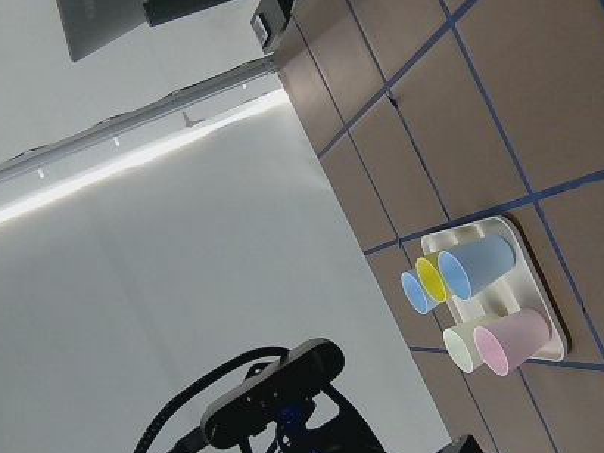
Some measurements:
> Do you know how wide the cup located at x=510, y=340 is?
0.063m.
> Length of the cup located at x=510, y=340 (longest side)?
0.099m.
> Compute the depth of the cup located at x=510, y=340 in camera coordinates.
0.925m.
